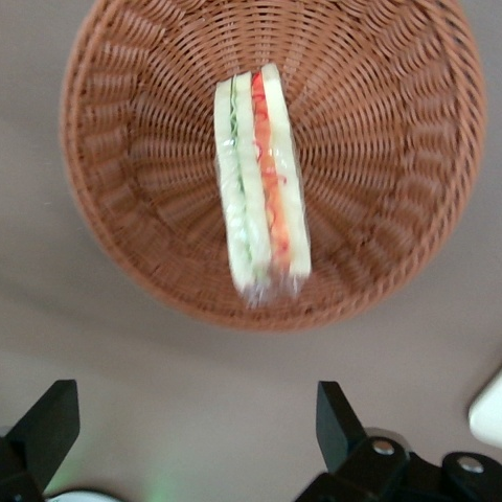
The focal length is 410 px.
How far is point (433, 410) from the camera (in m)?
0.442
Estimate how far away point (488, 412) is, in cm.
43.2
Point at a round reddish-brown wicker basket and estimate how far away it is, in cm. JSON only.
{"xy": [382, 78], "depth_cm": 29.5}
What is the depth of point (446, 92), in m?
0.265
